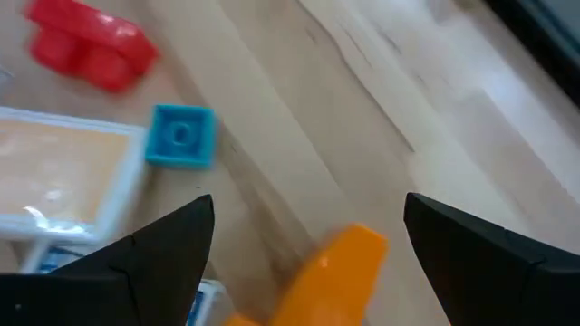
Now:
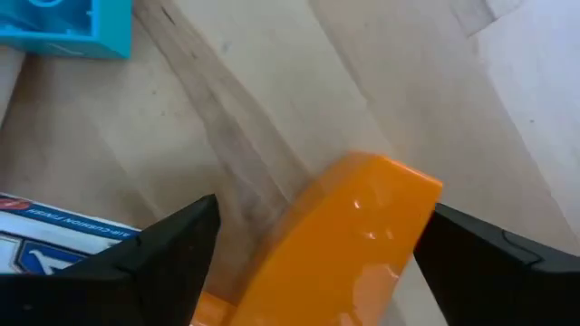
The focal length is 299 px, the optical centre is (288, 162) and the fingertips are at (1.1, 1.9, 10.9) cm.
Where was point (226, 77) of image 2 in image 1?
[263, 181]
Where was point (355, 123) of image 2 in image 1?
[340, 208]
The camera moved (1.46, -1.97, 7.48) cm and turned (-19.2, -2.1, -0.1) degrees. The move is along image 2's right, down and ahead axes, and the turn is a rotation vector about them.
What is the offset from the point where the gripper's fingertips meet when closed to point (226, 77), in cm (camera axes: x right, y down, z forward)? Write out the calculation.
Match in image 1: (263, 181)
Lens distortion: small
Corrected for the turn = (263, 181) rotated by (19.2, 2.1, 0.1) degrees = (273, 79)
Shift in x = 273 - 226 = 47 px
Pixels from centre = 273 - 288 = -15 px
Depth = (focal length × move right - pixels from centre × move ahead) / shift = (299 × 1.46 - (-15) × 7.48) / 47 = (436.54 - (-112.2)) / 47 = 548.74 / 47 = 11.7 cm
Right of the camera = (x - centre x) × depth / focal length = (226 - 288) × 11.7 / 299 = -2.4 cm
Down from the camera = (y - centre y) × depth / focal length = (77 - 162) × 11.7 / 299 = -3.3 cm
From the fingertips = (right, down, depth) - fingertips = (-2.4, -3.3, 11.7) - (1.1, 1.9, 10.9) = (-3.5, -5.2, 0.8) cm
Would closing now pinch that exact spot? no
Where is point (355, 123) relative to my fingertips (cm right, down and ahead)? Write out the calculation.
Match in image 1: (340, 208)
Lens distortion: small
Corrected for the turn = (340, 208) rotated by (19.2, 2.1, 0.1) degrees = (352, 107)
Shift in y = 107 - 123 = -16 px
Pixels from centre = 107 - 162 = -55 px
Depth = (focal length × move down - pixels from centre × move ahead) / shift = (299 × (-1.97) - (-55) × 7.48) / (-16) = (-589.03 - (-411.4)) / (-16) = -177.63 / (-16) = 11.1 cm
Right of the camera = (x - centre x) × depth / focal length = (355 - 288) × 11.1 / 299 = 2.5 cm
Down from the camera = (y - centre y) × depth / focal length = (123 - 162) × 11.1 / 299 = -1.4 cm
From the fingertips = (right, down, depth) - fingertips = (2.5, -1.4, 11.1) - (1.1, 1.9, 10.9) = (1.4, -3.3, 0.2) cm
Would closing now pinch that exact spot? no
